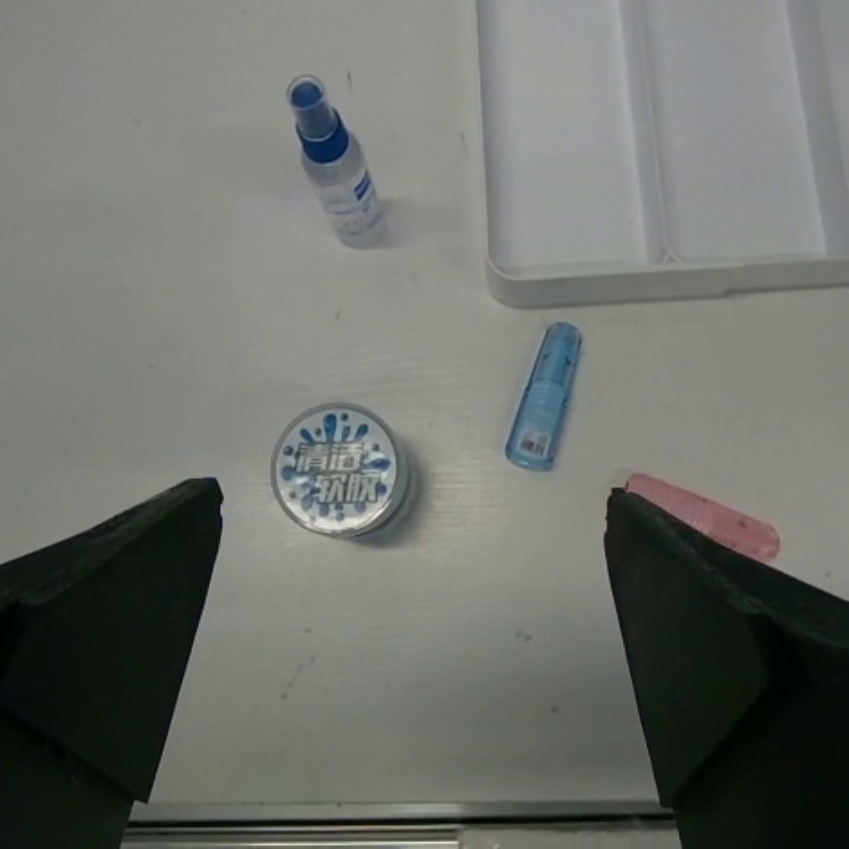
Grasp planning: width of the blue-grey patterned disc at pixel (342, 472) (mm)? 61 millimetres
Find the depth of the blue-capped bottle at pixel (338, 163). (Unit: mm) 346 millimetres
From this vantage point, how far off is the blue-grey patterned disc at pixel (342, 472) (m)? 0.335 metres
